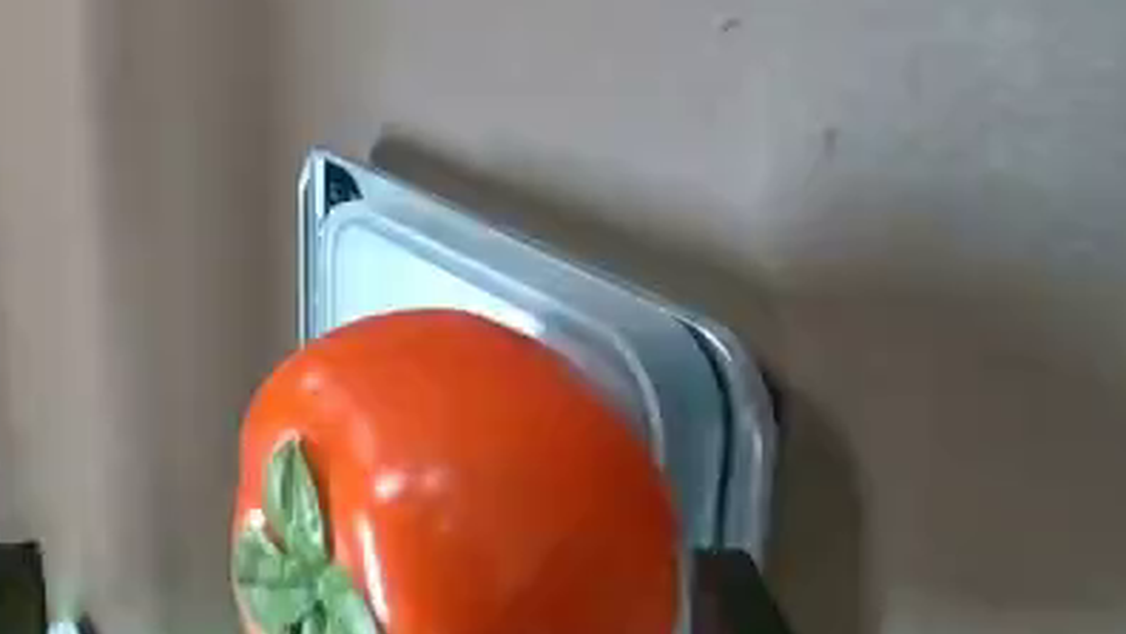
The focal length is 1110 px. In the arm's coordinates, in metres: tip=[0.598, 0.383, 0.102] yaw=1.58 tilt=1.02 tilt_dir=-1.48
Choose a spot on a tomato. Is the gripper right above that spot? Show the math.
Tomato: pixel (453, 535)
Where the gripper would land: (496, 519)
Offset right in the image: about -0.003 m
Offset up in the image: about -0.002 m
Image right, in the arm's axes = (cos(yaw), sin(yaw)) = (cos(1.58), sin(1.58)) = (-0.009, 1.000)
Image up, in the arm's axes = (-sin(yaw), cos(yaw)) = (-1.000, -0.009)
Move = offset right * image right + offset up * image up = -0.003 * (-0.009, 1.000) + (-0.002) * (-1.000, -0.009) = (0.002, -0.003) m
Target = tip + move = (0.598, 0.383) + (0.002, -0.003) = (0.600, 0.380) m
Length of the move = sqrt(0.002^2 + (-0.003)^2) = 0.004 m
Lined up (within 0.02 m)? 0.004 < 0.02, so yes
